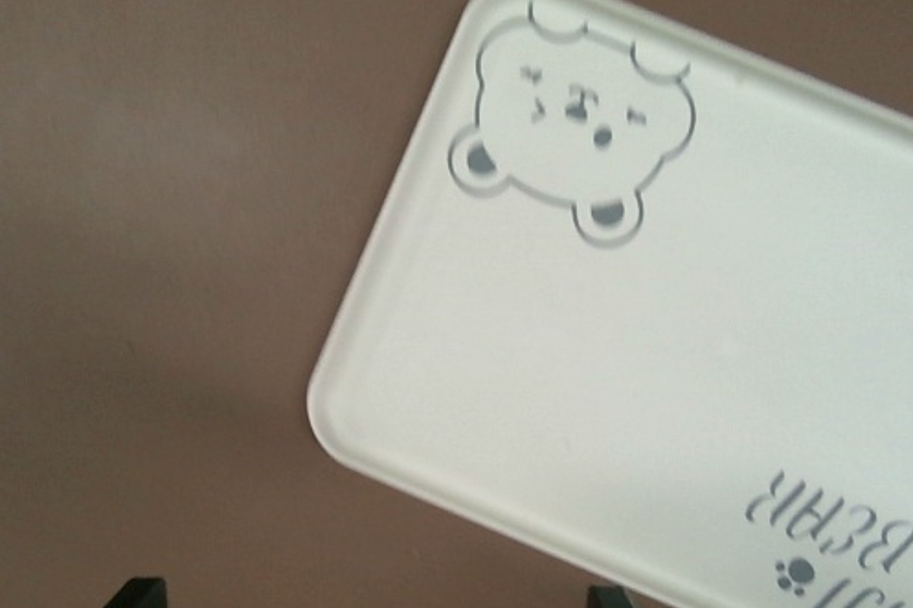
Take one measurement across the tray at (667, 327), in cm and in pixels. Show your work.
Real size ~ 27.2 cm
Opposite edges: (634, 588), (841, 92)
Apparent size = sqrt((841 - 634)**2 + (588 - 92)**2) = 537 px
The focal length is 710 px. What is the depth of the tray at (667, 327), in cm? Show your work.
Distance from the camera = focal length * real size / apparent size = 710 * 27.2 / 537 = 36.0 cm
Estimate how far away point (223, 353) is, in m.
0.384
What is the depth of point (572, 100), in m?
0.361
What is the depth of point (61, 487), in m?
0.395
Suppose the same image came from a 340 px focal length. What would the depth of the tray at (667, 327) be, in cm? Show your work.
Distance from the camera = focal length * real size / apparent size = 340 * 27.2 / 537 = 17.2 cm
